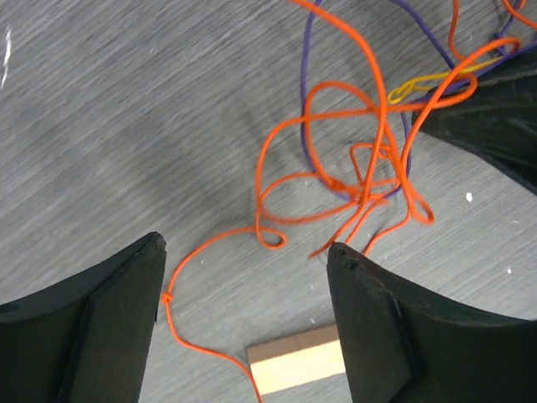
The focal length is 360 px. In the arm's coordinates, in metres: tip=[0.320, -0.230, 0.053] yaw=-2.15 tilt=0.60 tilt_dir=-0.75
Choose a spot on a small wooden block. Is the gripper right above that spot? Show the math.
Small wooden block: pixel (300, 358)
Going straight down, the gripper lands at: (236, 215)
Offset right in the picture: about 0.035 m
Offset up in the picture: about -0.085 m
Picture right, in the arm's axes = (cos(yaw), sin(yaw)) = (cos(-2.15), sin(-2.15)) = (-0.547, -0.837)
Picture up, in the arm's axes = (-sin(yaw), cos(yaw)) = (0.837, -0.547)
Move = offset right * picture right + offset up * picture up = 0.035 * (-0.547, -0.837) + (-0.085) * (0.837, -0.547) = (-0.090, 0.017) m
Target = tip + move = (0.320, -0.230) + (-0.090, 0.017) = (0.230, -0.213) m
Distance to move = sqrt((-0.090)^2 + 0.017^2) = 0.092 m
Lined up (within 0.02 m)? 0.092 >= 0.02, so no
